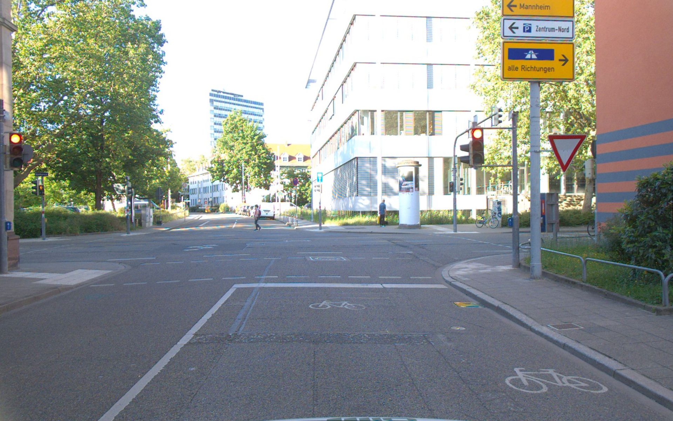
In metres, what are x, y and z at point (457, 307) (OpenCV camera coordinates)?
(1.85, 1.53, 9.04)

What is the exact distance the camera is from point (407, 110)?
4761 centimetres

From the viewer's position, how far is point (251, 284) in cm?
1130

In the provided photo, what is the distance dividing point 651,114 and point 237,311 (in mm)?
12264

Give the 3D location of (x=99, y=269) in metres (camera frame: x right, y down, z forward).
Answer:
(-6.53, 1.61, 15.23)

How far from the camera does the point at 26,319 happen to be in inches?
344

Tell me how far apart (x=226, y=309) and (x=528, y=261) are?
7.73 m

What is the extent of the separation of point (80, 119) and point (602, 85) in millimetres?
27881

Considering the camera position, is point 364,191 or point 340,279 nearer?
point 340,279

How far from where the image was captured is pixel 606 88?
16.9 m

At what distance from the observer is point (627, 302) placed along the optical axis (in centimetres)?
852

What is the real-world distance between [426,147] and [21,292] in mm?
39815

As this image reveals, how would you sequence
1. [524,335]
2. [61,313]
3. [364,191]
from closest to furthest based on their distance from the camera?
[524,335], [61,313], [364,191]

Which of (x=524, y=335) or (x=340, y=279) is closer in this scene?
(x=524, y=335)

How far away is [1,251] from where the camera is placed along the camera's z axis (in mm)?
13790

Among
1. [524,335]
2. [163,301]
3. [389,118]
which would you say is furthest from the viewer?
[389,118]

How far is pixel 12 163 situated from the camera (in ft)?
44.5

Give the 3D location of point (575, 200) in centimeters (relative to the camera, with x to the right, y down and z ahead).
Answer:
(1823, -52, 4414)

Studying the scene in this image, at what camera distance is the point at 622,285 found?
913 centimetres

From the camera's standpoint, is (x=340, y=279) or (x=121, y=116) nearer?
(x=340, y=279)

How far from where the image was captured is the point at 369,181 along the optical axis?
155 feet

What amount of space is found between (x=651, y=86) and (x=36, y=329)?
14982mm

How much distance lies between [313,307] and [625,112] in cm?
1183
